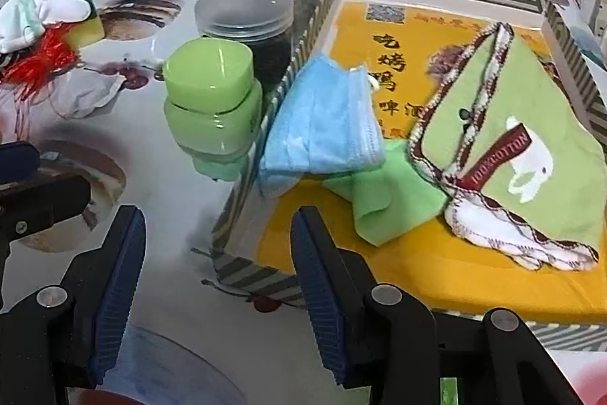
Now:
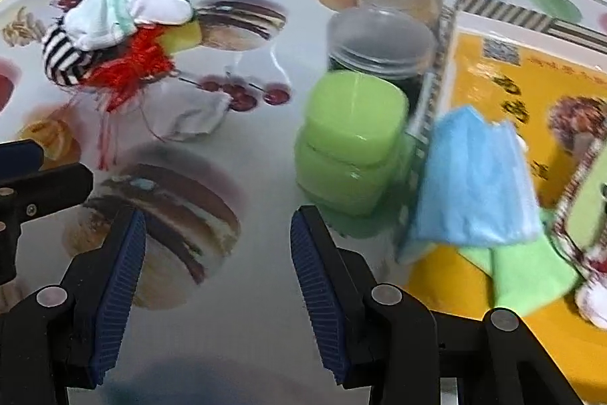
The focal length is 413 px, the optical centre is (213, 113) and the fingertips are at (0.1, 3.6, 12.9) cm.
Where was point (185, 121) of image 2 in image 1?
[82, 99]
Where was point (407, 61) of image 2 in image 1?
[266, 24]
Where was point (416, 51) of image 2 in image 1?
[275, 15]
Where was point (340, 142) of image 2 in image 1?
[196, 95]
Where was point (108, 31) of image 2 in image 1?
[21, 33]
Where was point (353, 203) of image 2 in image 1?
[222, 151]
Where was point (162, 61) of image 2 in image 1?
[69, 54]
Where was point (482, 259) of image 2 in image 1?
[342, 188]
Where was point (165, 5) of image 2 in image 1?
[67, 6]
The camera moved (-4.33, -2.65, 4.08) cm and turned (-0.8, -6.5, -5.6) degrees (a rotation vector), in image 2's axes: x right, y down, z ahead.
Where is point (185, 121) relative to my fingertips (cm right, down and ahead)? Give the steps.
In image 1: (82, 99)
Lens distortion: too large to triangulate
Estimated depth ≈ 28.3 cm
Right of the camera = (x − centre x) × depth / focal length = (185 − 213) × 28.3 / 413 = -1.9 cm
Down from the camera = (y − centre y) × depth / focal length = (121 − 113) × 28.3 / 413 = 0.5 cm
From the fingertips = (right, down, depth) − fingertips = (-1.9, 0.5, 28.3) − (0.1, 3.6, 12.9) = (-2.0, -3.1, 15.4) cm
If I closed now, would that point be between the fingertips? no
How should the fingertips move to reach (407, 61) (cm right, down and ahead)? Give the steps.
In image 1: (266, 24)
Lens distortion: too large to triangulate
Estimated depth ≈ 21.5 cm
Right of the camera ≈ 11.0 cm
Down from the camera ≈ -3.0 cm
From the fingertips = (right, down, depth) − fingertips = (11.0, -3.0, 21.5) − (0.1, 3.6, 12.9) = (10.9, -6.6, 8.6) cm
If I closed now, would that point be between the fingertips? no
